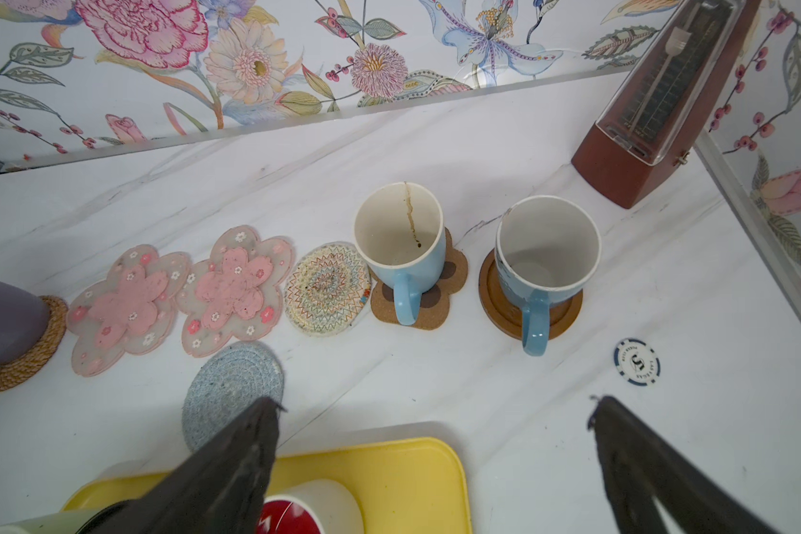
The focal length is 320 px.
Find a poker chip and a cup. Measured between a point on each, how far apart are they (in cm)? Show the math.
Poker chip: pixel (636, 359), depth: about 31.2 cm
Cup: pixel (547, 242), depth: about 31.4 cm
Gap across the image: about 13.8 cm
Depth gap = 31.4 - 31.2 = 0.2 cm
Distance = sqrt(gap across the image^2 + depth gap^2) = sqrt(13.8^2 + 0.2^2) = 13.8 cm
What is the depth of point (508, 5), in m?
0.455
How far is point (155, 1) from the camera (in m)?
0.413
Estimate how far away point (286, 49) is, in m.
0.476
